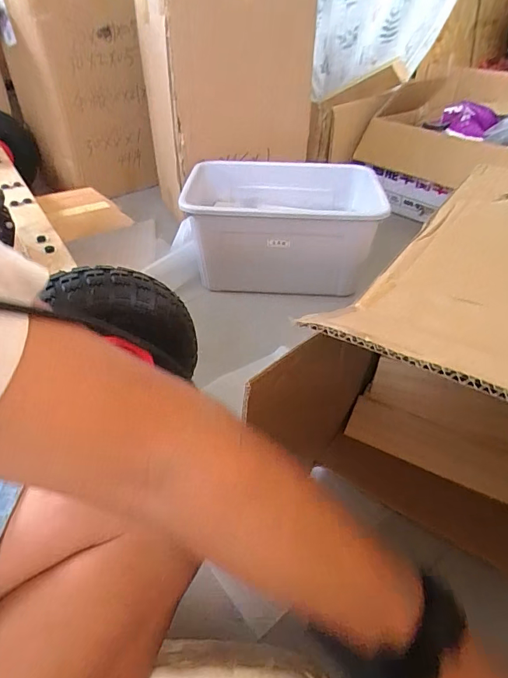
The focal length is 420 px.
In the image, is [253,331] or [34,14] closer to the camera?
[253,331]

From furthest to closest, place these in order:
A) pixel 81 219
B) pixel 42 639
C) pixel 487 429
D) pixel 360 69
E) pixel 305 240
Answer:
pixel 360 69
pixel 81 219
pixel 305 240
pixel 487 429
pixel 42 639

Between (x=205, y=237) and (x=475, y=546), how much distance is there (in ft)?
2.10

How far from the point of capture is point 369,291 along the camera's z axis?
40.7 centimetres

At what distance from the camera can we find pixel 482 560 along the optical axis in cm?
46.9

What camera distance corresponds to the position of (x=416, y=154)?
3.790ft

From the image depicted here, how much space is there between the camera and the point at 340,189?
0.96 meters

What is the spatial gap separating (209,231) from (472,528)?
0.62 meters

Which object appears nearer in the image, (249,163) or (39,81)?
(249,163)

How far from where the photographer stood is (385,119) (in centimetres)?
119.7

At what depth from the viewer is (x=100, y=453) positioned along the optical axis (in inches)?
7.84

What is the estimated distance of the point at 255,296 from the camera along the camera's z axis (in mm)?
889

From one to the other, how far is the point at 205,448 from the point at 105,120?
3.986 ft

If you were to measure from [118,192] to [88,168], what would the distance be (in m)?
0.10

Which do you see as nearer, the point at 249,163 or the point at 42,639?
the point at 42,639

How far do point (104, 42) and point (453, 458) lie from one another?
46.77 inches

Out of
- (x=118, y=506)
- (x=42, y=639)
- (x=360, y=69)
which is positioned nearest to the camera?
(x=118, y=506)

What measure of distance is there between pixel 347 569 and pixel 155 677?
202mm

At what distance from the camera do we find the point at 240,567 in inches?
9.21

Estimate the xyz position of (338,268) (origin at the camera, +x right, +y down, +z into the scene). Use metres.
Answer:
(0.167, -0.139, 0.838)

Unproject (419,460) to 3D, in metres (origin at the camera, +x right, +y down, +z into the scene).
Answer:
(0.220, 0.161, 0.567)

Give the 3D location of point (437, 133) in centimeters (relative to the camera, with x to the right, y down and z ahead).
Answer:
(47.0, -52.8, 109.1)

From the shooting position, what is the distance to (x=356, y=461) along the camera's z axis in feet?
1.84
